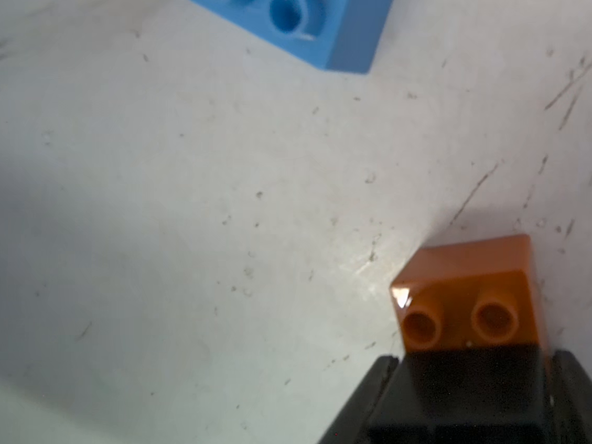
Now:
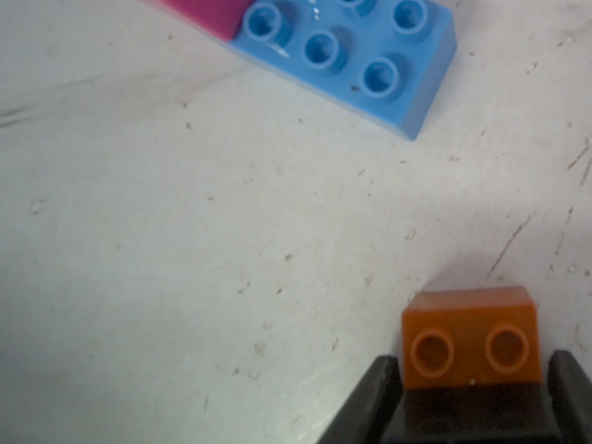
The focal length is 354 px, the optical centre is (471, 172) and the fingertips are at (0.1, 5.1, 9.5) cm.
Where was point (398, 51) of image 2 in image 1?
out of view
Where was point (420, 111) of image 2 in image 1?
[365, 40]
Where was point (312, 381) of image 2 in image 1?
[296, 302]
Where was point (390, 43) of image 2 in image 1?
out of view
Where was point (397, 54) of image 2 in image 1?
out of view
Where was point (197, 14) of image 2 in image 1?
out of view
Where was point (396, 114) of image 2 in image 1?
[317, 55]
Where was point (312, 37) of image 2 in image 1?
out of view
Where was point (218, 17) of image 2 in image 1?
out of view
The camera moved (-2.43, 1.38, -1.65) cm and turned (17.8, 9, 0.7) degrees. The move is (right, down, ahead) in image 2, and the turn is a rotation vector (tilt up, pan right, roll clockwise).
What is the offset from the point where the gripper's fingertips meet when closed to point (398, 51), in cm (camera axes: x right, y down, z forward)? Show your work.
In image 1: out of view, so can't triangulate
Estimated depth ≈ 8.9 cm
Right of the camera ≈ -1.8 cm
Down from the camera ≈ -2.8 cm
Offset = (right, down, depth) - fingertips = (-1.8, -2.8, 8.9) - (0.1, 5.1, 9.5) = (-1.9, -7.9, -0.6) cm
Would closing now pinch that exact spot? no
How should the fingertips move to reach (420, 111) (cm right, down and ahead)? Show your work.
In image 1: (365, 40)
Lens distortion: small
With the camera's turn undone = (365, 40) rotated by (-17.8, -9, -0.7) degrees = (309, 153)
Parallax in x = 309 - 420 = -111 px
Pixels from centre = 309 - 471 = -162 px
Depth = (focal length · move right - pixels from centre · move ahead) / parallax = (354 · (-2.43) - (-162) · (-1.65)) / (-111) = (-860.22 - 267.3) / (-111) = -1127.52 / (-111) = 10.2 cm
Right of the camera ≈ -1.5 cm
Down from the camera ≈ -1.6 cm
Offset = (right, down, depth) - fingertips = (-1.5, -1.6, 10.2) - (0.1, 5.1, 9.5) = (-1.6, -6.7, 0.7) cm
Would closing now pinch that exact spot? no
